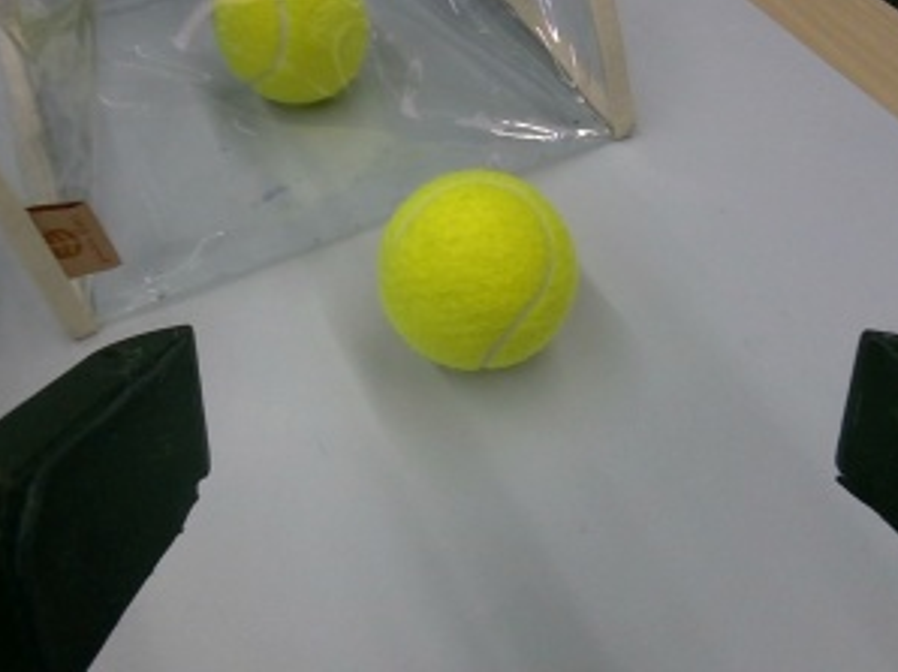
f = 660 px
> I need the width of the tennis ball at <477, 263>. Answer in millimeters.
Around 62mm across.
